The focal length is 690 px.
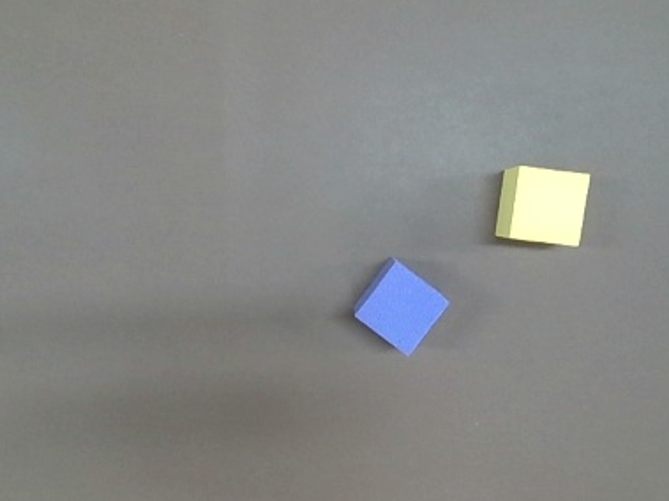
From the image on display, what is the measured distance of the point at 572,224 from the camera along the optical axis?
1.905 ft

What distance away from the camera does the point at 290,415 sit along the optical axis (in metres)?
0.661

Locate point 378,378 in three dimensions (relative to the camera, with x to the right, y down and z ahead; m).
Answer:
(0.043, 0.124, 0.656)

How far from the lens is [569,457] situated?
2.154ft

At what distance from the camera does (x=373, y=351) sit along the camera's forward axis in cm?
65.5

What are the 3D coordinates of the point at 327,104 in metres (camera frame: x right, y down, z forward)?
(-0.007, -0.134, 0.640)

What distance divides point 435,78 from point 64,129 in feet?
1.148

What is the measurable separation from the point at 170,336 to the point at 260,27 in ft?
0.993

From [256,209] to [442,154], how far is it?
0.591 feet

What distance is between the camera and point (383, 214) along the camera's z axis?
0.645 meters

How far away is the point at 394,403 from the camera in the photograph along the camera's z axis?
657mm

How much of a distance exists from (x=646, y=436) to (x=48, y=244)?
608 millimetres

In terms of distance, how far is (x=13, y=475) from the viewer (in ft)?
2.205

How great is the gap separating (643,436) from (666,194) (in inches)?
9.16

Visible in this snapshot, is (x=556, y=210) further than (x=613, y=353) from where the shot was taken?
No

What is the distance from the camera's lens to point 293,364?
2.156 feet

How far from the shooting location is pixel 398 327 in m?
0.592

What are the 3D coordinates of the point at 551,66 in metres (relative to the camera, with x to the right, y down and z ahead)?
(0.198, -0.167, 0.633)

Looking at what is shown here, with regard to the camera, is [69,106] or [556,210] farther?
[69,106]

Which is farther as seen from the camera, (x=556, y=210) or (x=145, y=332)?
(x=145, y=332)

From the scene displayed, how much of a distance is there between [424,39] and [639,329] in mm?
338
